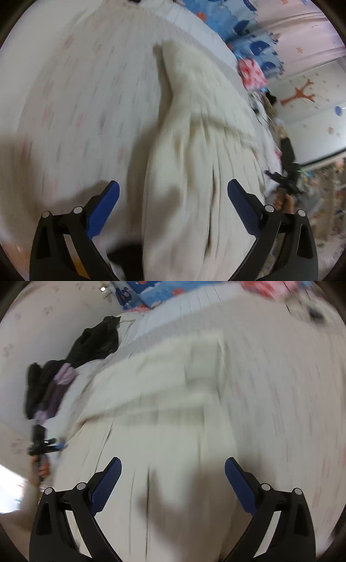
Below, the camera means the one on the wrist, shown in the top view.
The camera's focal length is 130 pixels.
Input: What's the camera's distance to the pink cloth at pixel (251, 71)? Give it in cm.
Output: 84.2 centimetres
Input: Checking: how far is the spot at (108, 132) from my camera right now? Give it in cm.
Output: 15.1 centimetres
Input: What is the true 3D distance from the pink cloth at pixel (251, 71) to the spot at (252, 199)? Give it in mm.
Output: 1173 millimetres
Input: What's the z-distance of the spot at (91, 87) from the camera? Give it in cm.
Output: 14.8 centimetres
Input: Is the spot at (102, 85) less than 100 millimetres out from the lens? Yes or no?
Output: no
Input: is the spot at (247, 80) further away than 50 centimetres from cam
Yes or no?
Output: yes
